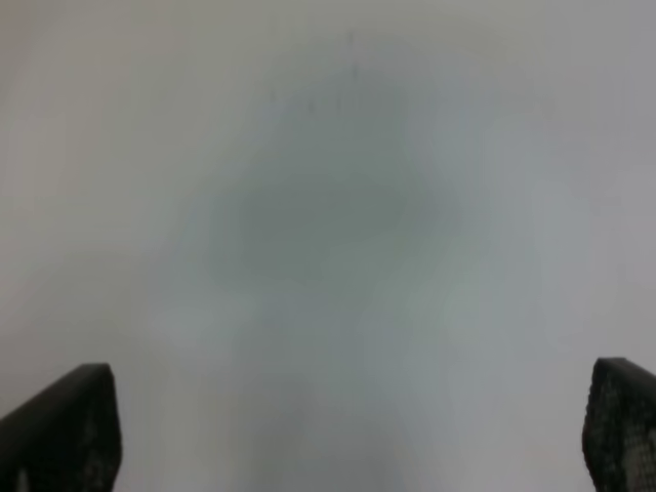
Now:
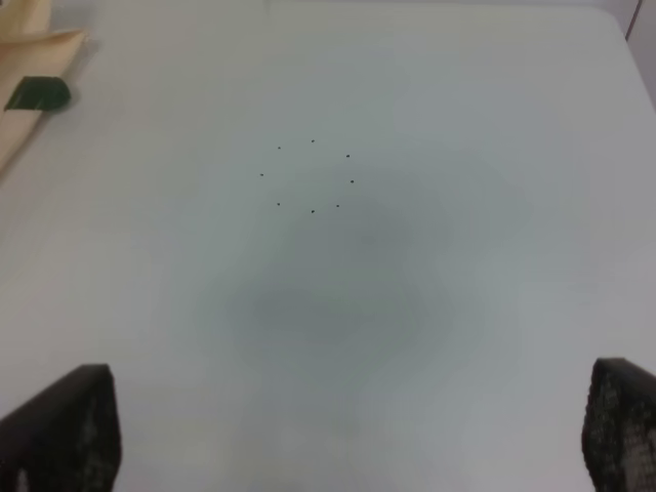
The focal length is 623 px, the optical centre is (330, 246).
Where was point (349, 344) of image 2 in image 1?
[353, 251]
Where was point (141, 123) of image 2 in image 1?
out of view
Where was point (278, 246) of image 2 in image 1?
[275, 140]
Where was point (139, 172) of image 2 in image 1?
[116, 51]
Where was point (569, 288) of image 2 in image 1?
[594, 186]
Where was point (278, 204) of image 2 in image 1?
[274, 90]
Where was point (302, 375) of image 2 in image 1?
[303, 285]
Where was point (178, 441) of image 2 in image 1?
[174, 355]
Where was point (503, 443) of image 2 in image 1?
[515, 355]
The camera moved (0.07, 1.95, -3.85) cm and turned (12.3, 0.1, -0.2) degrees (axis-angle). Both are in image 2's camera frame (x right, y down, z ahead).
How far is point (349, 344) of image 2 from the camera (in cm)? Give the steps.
Match in image 1: (353, 251)
Lens distortion: small
Without the rotation = (353, 251) rotated by (-12.3, -0.1, 0.2) degrees = (352, 387)
Shift in y = 387 - 344 = 43 px
Pixels from centre = 387 - 246 = 141 px
Depth = (focal length * move down - pixels from centre * move ahead) / shift = (623 * 1.95 - 141 * (-3.85)) / 43 = (1214.85 - (-542.85)) / 43 = 1757.7 / 43 = 40.9 cm
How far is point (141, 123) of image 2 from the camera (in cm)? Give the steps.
Match in image 1: out of view, so can't triangulate
Estimated depth ~ 54.7 cm
